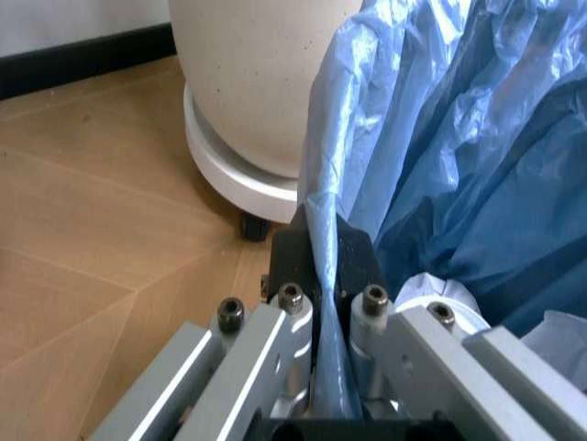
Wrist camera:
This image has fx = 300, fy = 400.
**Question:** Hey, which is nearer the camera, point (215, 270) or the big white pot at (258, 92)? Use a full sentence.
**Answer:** Comparing point (215, 270) and the big white pot at (258, 92), the smaller distance from the camera belongs to the big white pot at (258, 92).

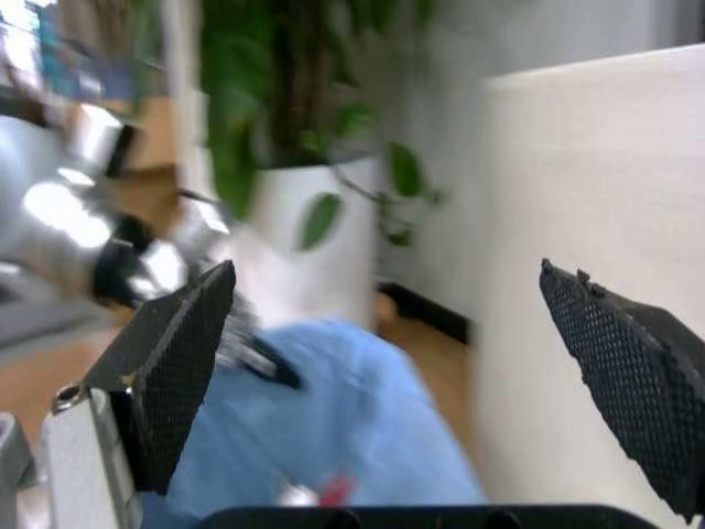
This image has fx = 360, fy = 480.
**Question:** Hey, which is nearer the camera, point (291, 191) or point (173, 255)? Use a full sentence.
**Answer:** Comparing point (291, 191) and point (173, 255), the smaller distance from the camera belongs to point (173, 255).

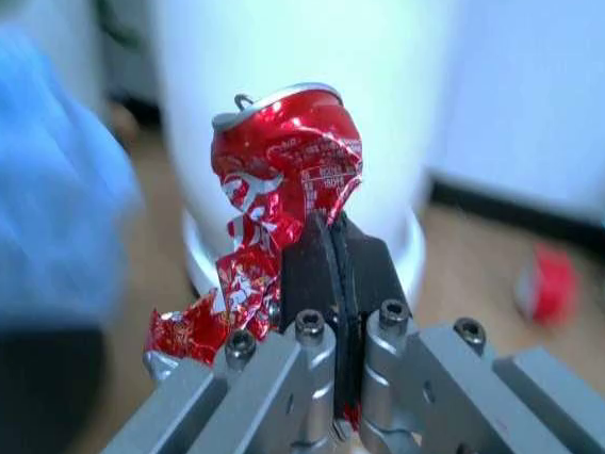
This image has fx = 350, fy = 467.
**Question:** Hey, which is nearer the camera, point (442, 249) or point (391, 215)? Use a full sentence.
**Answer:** Comparing point (442, 249) and point (391, 215), the smaller distance from the camera belongs to point (391, 215).

